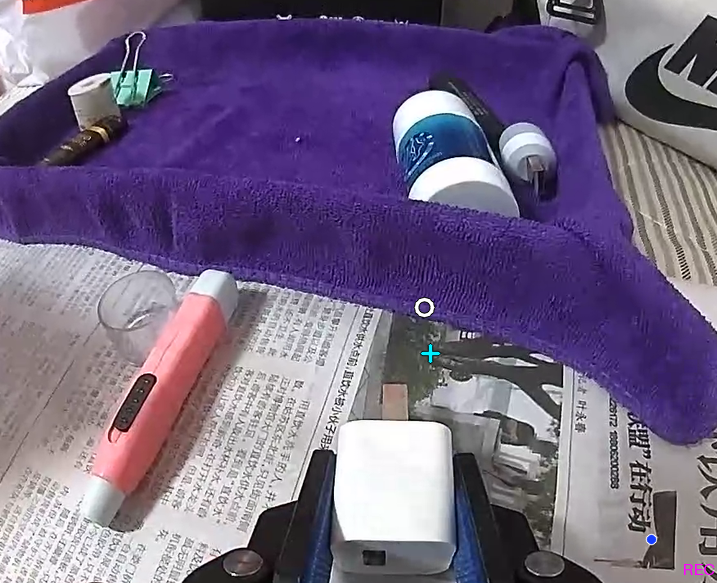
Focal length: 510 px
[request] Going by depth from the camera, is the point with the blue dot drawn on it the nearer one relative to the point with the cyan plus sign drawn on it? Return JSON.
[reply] {"answer": true}
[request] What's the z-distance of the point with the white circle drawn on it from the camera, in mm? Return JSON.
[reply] {"answer_mm": 158}
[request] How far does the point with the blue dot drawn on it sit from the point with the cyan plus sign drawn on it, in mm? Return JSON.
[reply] {"answer_mm": 85}
